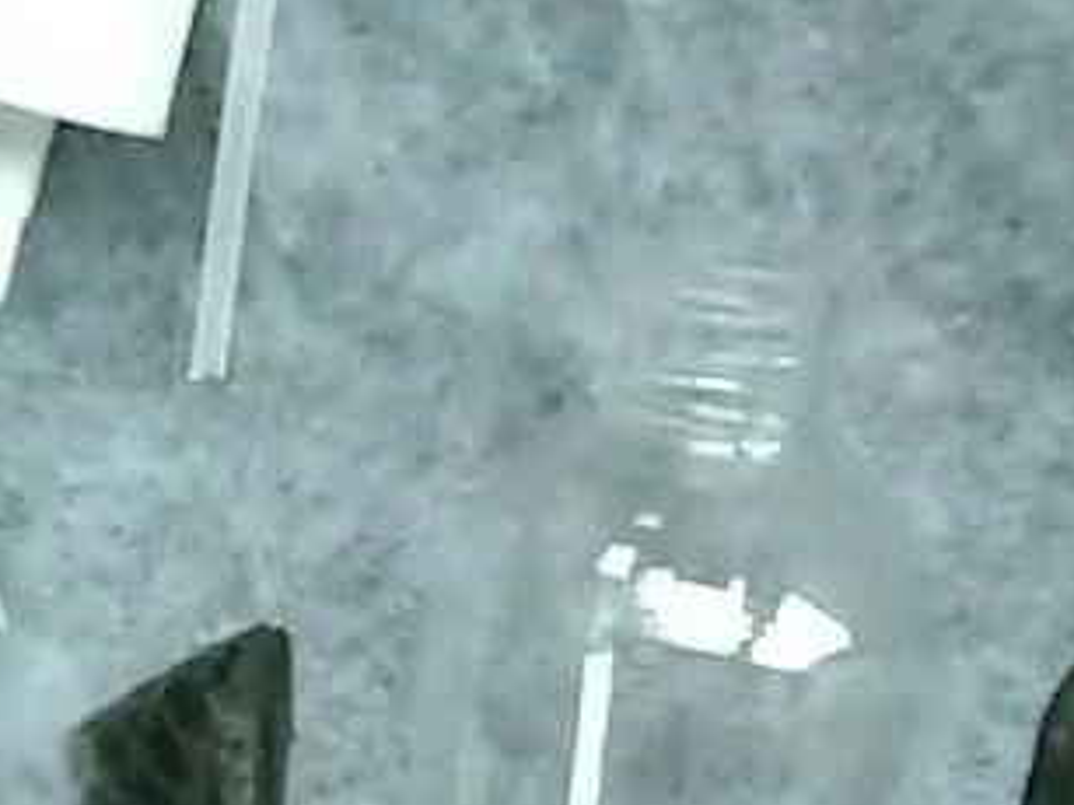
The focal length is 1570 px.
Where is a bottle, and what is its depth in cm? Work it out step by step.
Position in the image: (662, 715)
Edges: (413, 729), (897, 778)
Size in pixels = √((897 − 413)² + (778 − 729)²) = 486 px
Real size ≈ 4.7 cm
Depth = focal length × real size / size in pixels = 1570 × 4.7 / 486 = 15.2 cm
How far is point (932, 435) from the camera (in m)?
0.146
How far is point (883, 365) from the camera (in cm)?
14.5
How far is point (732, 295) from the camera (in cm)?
14.3
